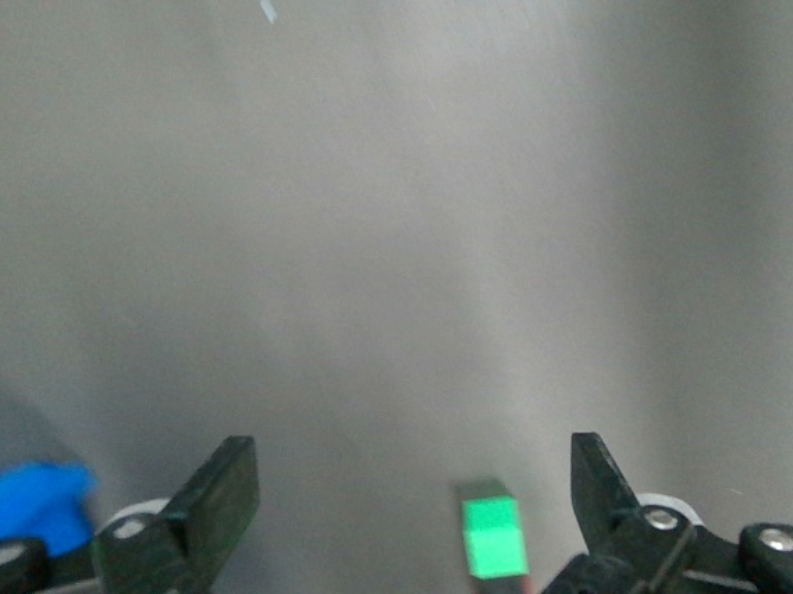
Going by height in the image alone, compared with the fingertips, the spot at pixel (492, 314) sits higher.
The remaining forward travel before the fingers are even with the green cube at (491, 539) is 19.4 cm.
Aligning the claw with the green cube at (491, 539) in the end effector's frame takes 3.9 cm to the right and 14.4 cm down.
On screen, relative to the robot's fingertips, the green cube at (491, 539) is lower.
